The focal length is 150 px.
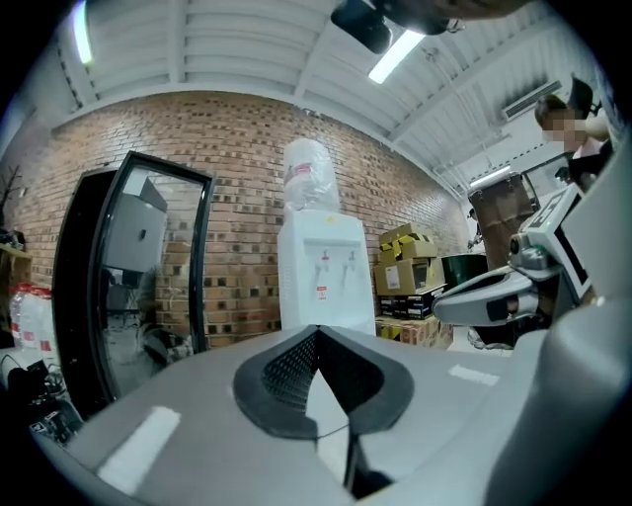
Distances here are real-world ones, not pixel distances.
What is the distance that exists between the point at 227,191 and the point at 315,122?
1.272m

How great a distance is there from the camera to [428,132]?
6.515 feet

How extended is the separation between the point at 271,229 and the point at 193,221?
0.450 meters

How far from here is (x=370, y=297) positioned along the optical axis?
53.4cm

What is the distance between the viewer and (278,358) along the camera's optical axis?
0.060 meters

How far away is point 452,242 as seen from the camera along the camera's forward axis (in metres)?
2.270

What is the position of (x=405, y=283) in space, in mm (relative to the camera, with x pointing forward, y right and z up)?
(869, 576, -197)

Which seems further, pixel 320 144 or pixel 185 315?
pixel 320 144

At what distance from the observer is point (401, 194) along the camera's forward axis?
65.12 inches

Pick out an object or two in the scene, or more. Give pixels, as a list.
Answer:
- water dispenser (321, 273)

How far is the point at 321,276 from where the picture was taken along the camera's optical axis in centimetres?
49.7

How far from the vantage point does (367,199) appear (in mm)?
1307

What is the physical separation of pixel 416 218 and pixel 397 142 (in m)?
1.599

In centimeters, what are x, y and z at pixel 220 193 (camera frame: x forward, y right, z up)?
(76.7, -57.0, 35.6)

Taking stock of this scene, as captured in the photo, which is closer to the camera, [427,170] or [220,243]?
[220,243]

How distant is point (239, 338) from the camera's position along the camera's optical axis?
0.653 m

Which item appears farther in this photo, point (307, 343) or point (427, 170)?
point (427, 170)

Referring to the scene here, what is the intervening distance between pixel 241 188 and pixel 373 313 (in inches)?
38.60
